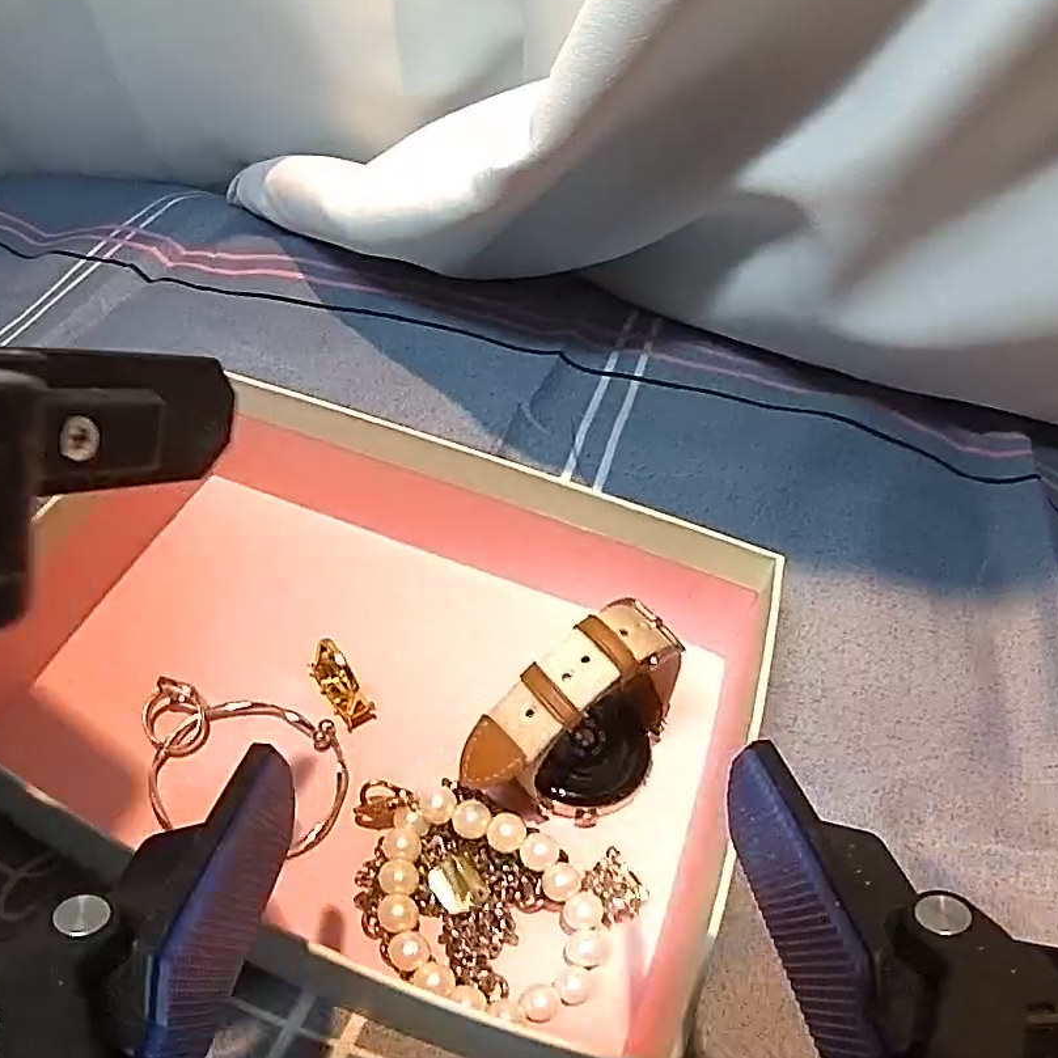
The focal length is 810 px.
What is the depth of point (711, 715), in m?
0.242
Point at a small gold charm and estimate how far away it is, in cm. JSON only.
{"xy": [337, 681], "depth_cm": 23.1}
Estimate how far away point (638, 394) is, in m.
0.346
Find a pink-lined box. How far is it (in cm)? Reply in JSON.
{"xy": [445, 563], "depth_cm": 27.3}
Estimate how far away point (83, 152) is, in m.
0.463
